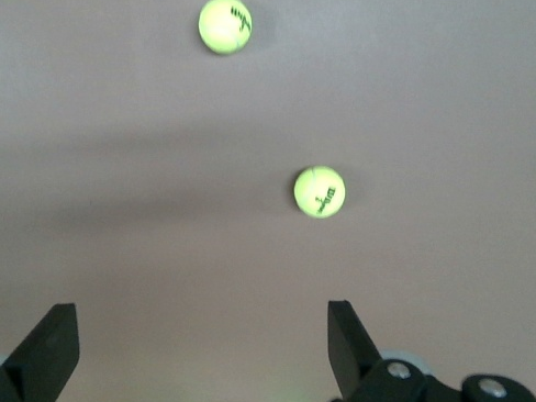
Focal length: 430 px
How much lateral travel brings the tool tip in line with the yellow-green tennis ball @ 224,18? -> Right by 0.6 cm.
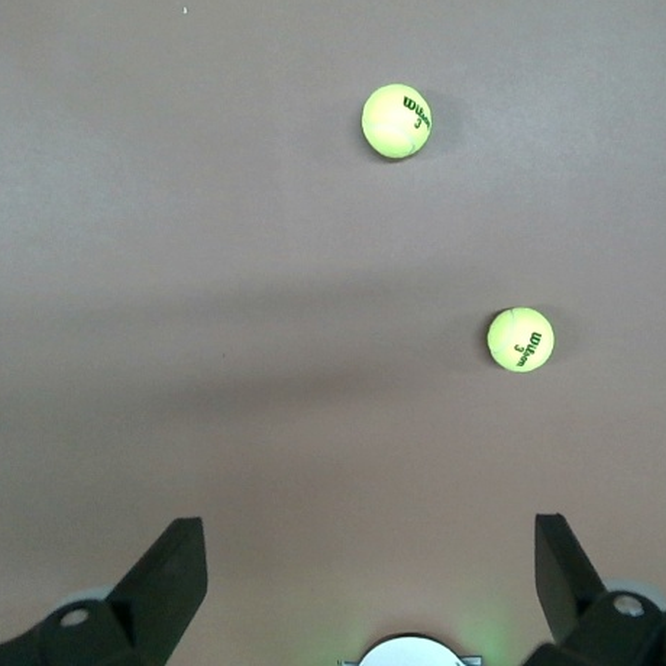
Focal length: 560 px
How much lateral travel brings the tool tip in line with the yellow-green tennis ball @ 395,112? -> Right by 0.4 cm.
